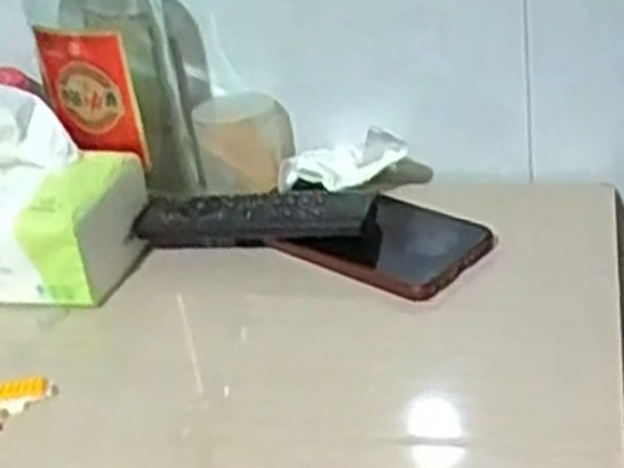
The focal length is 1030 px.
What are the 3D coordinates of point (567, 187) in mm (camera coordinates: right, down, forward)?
(172, -31, 680)

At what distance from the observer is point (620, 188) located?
683mm

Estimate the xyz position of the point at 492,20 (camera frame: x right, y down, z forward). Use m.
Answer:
(0.116, -0.138, 0.649)

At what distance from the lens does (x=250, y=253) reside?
652 mm

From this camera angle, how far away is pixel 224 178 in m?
0.705

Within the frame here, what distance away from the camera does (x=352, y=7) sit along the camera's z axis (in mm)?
716

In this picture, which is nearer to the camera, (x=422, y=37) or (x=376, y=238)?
(x=376, y=238)

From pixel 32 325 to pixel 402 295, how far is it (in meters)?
0.221

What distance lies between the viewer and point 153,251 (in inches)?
26.19

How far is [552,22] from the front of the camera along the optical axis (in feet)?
2.072

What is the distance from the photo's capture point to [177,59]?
699 millimetres

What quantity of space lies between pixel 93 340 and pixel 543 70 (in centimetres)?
33.3

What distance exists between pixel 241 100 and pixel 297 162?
0.195 ft

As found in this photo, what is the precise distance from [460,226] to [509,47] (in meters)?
0.130

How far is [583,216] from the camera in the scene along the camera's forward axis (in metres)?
0.658

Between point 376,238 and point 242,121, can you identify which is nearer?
point 376,238

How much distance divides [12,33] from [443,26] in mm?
312

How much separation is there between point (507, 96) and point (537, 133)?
3.3 cm

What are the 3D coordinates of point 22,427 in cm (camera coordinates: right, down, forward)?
(-14.6, 9.8, 54.5)

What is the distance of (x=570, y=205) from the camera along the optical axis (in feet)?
2.183
